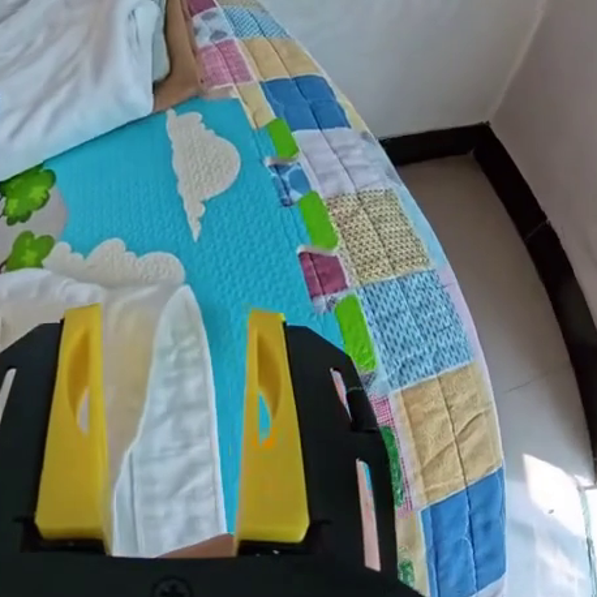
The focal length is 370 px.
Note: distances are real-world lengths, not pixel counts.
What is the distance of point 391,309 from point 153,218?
241mm

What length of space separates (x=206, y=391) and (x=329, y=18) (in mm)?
910

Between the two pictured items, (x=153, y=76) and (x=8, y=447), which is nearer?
(x=8, y=447)

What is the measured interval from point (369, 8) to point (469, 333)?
838 millimetres

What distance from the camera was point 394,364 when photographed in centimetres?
32.1

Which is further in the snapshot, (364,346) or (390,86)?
(390,86)

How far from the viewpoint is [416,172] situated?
1476 millimetres

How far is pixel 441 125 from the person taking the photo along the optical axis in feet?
4.29

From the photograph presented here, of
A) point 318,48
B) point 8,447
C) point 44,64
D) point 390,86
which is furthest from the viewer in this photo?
point 390,86

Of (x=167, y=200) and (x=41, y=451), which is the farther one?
(x=167, y=200)

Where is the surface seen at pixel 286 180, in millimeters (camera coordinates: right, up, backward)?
(-8, 113, -351)

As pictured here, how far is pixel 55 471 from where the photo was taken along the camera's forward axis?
55 millimetres

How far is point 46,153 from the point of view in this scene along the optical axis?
0.34 m

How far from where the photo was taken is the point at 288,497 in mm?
66

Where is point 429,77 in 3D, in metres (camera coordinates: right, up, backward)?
(0.461, 0.677, -1.052)

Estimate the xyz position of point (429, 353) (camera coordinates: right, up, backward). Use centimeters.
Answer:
(12.3, -4.9, -33.7)

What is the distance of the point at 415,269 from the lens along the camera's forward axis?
0.37m

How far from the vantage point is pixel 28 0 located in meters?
0.42

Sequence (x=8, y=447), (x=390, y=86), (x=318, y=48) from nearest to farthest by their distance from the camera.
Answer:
(x=8, y=447) → (x=318, y=48) → (x=390, y=86)

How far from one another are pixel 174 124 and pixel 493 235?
1.40 metres

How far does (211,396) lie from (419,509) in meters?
0.20

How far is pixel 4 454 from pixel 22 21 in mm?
735

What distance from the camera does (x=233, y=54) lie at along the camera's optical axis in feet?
1.41
